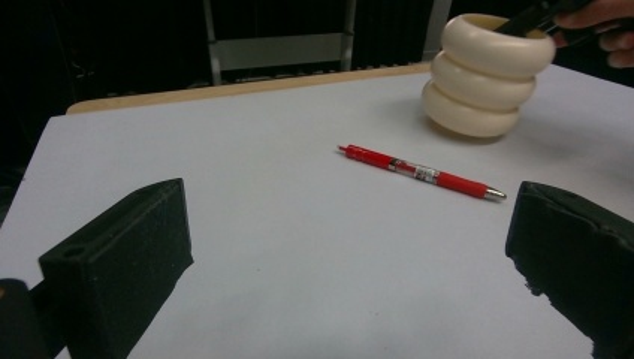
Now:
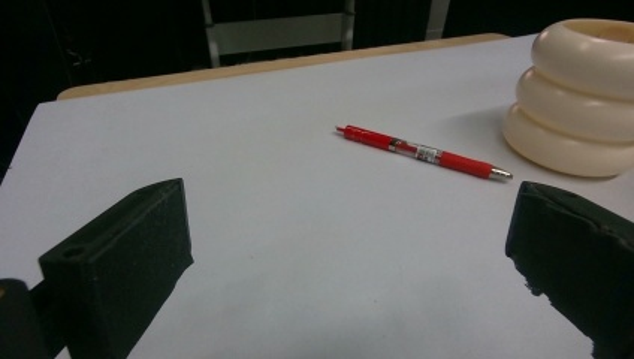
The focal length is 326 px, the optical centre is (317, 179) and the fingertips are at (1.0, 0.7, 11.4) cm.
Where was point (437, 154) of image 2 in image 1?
[435, 174]
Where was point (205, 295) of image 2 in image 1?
[203, 305]
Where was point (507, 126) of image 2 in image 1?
[503, 150]
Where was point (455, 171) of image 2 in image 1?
[452, 190]
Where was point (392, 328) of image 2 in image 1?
[393, 340]
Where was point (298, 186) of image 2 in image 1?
[300, 202]
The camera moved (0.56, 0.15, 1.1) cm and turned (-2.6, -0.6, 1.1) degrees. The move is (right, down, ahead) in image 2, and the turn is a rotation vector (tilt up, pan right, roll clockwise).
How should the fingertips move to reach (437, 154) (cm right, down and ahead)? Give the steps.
In image 1: (435, 174)
Lens distortion: small
With the camera's turn undone = (435, 174) rotated by (2.6, 0.6, -1.1) degrees = (439, 157)
Shift in y = 157 - 154 = 3 px, too small to triangulate
Estimated depth ~ 26.5 cm
Right of the camera = (x - centre x) * depth / focal length = (437 - 317) * 26.5 / 326 = 9.8 cm
Down from the camera = (y - centre y) * depth / focal length = (154 - 179) * 26.5 / 326 = -2.0 cm
From the fingertips = (right, down, depth) - fingertips = (9.8, -2.0, 26.5) - (1.0, 0.7, 11.4) = (8.8, -2.7, 15.1) cm
Between the fingers? no
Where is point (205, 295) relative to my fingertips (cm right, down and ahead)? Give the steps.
In image 1: (203, 305)
Lens distortion: small
With the camera's turn undone = (203, 305) rotated by (2.6, 0.6, -1.1) degrees = (211, 290)
Shift in x = 211 - 205 = 6 px, too small to triangulate
Estimated depth ~ 17.3 cm
Right of the camera = (x - centre x) * depth / focal length = (205 - 317) * 17.3 / 326 = -5.9 cm
Down from the camera = (y - centre y) * depth / focal length = (295 - 179) * 17.3 / 326 = 6.2 cm
From the fingertips = (right, down, depth) - fingertips = (-5.9, 6.2, 17.3) - (1.0, 0.7, 11.4) = (-6.9, 5.5, 5.9) cm
Between the fingers? no
